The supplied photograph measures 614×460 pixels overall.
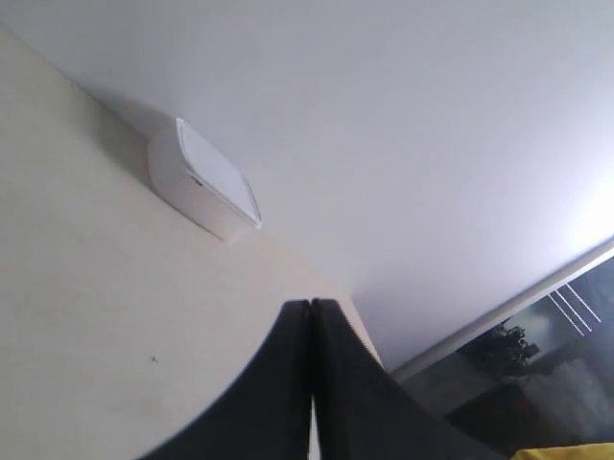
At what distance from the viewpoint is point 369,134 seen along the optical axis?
0.83m

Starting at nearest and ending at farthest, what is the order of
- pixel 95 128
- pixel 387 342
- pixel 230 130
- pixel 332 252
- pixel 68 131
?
1. pixel 68 131
2. pixel 95 128
3. pixel 230 130
4. pixel 332 252
5. pixel 387 342

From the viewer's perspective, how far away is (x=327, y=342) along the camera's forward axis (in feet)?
0.30

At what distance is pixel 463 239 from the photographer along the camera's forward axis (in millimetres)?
1124

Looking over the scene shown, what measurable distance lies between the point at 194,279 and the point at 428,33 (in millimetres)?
501

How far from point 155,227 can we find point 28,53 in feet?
0.87

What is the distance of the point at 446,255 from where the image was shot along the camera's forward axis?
1.15 m

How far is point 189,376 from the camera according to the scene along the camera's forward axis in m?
0.47

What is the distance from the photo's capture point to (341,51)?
707mm

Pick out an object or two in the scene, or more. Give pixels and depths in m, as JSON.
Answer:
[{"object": "pale bar", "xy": [499, 310], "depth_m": 1.304}, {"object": "container", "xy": [203, 181], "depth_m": 0.644}]

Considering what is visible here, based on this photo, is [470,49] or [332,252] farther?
[332,252]

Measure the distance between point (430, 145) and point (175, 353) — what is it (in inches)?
23.93

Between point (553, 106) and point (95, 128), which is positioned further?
point (553, 106)

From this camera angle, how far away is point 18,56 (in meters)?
0.56

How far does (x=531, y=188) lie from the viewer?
1064 mm

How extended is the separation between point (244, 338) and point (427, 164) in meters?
0.51

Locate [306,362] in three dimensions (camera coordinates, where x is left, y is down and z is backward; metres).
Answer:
(0.000, 0.030, -0.092)

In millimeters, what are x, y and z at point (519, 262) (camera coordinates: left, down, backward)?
(-576, 143, -1281)
